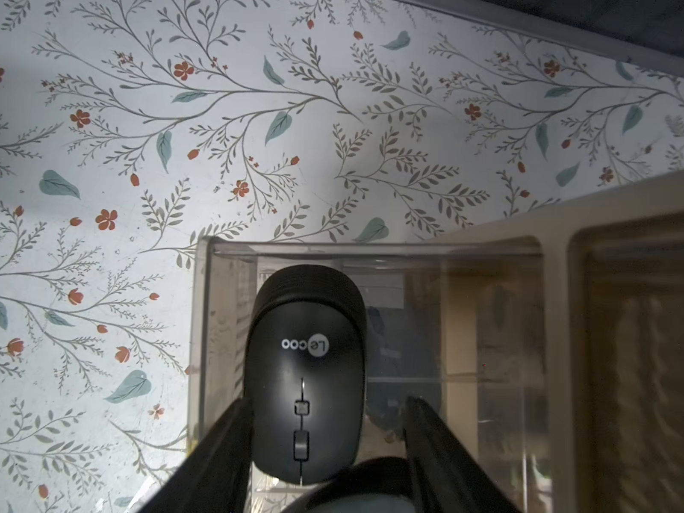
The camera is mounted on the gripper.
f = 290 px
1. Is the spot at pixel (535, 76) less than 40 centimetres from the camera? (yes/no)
yes
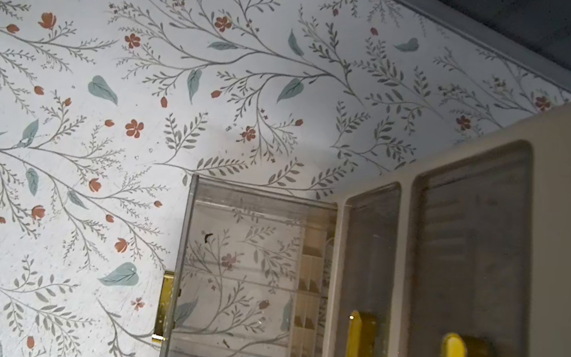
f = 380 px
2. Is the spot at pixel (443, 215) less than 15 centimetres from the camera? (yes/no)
no
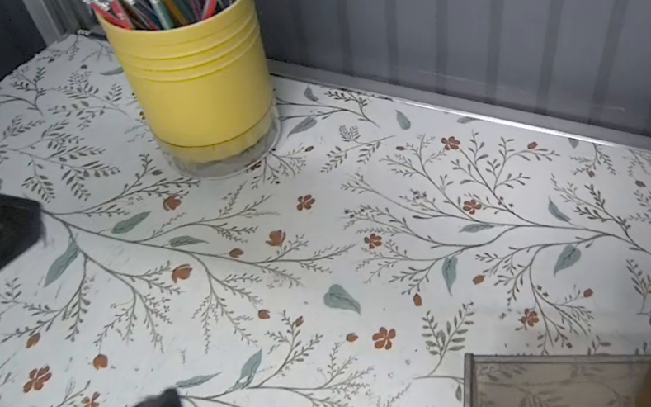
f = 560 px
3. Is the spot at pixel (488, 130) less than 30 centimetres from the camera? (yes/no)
no
